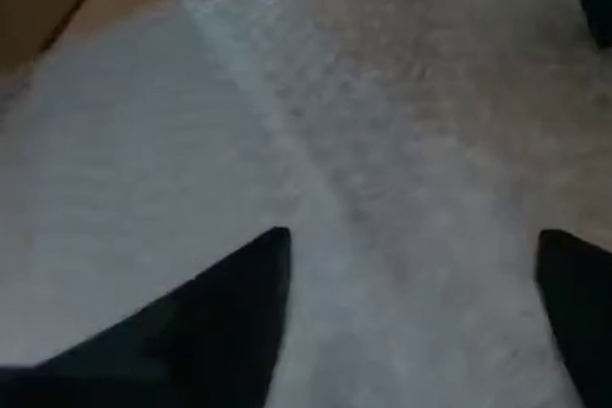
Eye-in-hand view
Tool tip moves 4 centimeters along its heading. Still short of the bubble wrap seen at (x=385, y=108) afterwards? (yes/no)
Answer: yes
